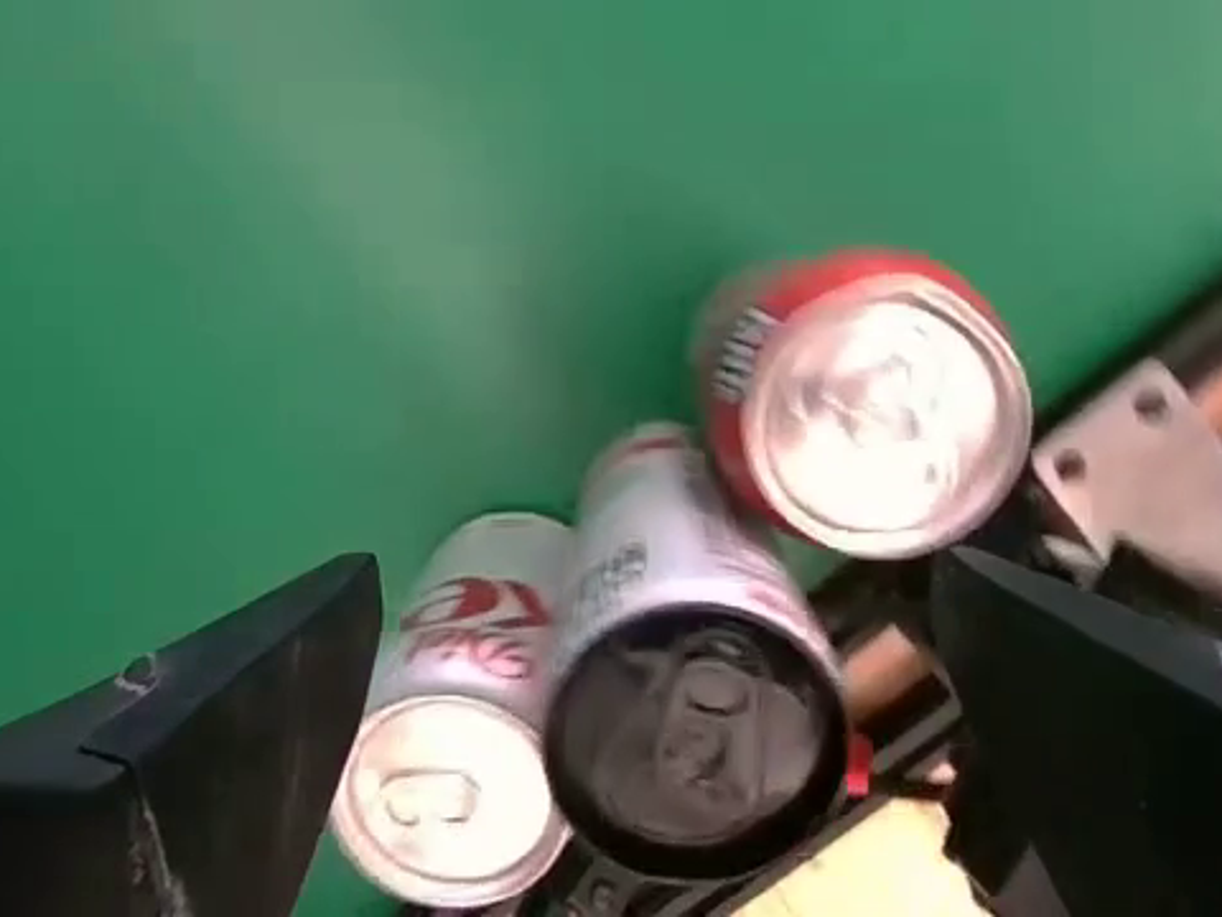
For the silver-and-red can at (866, 398), the width is 6.5 cm.
